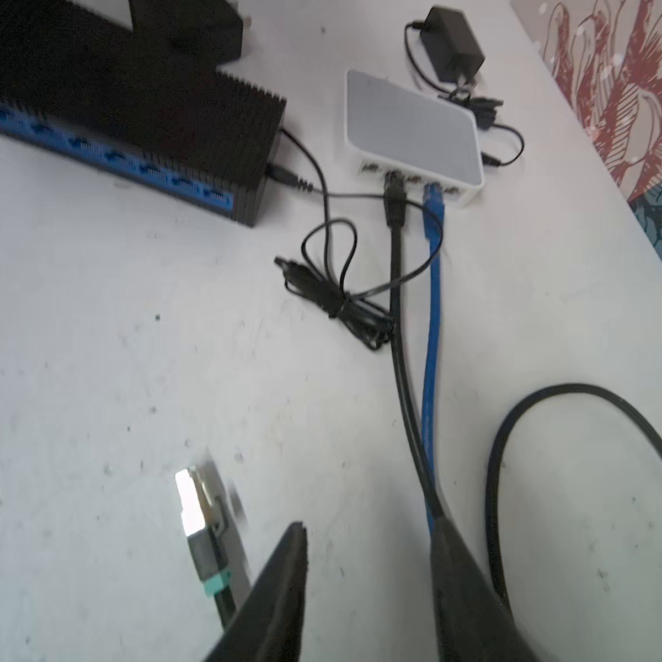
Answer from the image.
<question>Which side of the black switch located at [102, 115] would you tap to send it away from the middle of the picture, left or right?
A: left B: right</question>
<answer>B</answer>
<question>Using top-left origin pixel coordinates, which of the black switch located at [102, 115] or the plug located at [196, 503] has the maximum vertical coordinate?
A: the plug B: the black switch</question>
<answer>A</answer>
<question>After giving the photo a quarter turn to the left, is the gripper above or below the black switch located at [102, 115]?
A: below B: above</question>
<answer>B</answer>
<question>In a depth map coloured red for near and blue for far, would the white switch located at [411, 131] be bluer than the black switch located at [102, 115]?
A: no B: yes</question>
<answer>B</answer>
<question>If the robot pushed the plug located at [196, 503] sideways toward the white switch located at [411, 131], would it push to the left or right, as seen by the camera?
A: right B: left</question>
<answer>A</answer>
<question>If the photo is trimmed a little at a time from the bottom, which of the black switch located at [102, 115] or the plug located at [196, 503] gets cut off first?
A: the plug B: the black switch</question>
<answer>A</answer>
